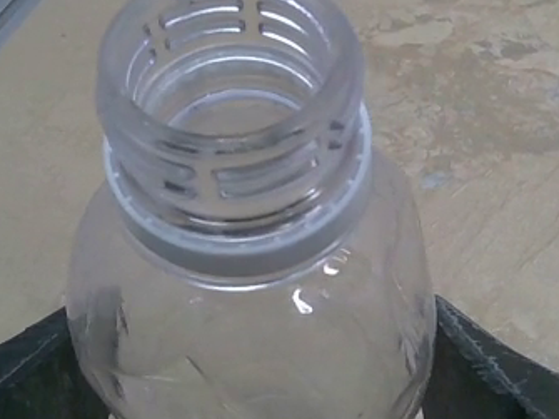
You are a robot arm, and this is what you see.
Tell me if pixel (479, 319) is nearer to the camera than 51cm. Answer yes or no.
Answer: yes
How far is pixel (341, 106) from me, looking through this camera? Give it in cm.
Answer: 8.3
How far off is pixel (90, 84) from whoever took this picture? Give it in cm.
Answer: 34.7
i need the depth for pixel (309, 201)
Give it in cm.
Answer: 8.9
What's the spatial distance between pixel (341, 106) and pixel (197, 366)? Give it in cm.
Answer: 4.9
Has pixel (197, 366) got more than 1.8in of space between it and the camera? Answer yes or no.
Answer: yes
